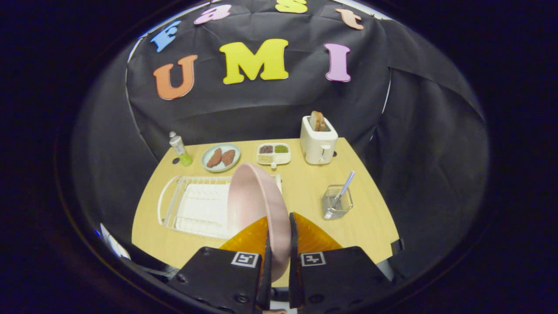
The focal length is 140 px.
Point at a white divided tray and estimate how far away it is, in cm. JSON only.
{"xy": [273, 154], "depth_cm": 69.2}
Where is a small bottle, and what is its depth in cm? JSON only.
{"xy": [180, 148], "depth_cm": 53.0}
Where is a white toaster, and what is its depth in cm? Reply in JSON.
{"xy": [318, 139], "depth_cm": 54.2}
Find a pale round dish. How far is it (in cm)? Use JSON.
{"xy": [221, 157], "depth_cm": 66.5}
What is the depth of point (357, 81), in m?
0.636
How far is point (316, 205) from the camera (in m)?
0.478
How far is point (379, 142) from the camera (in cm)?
86.0
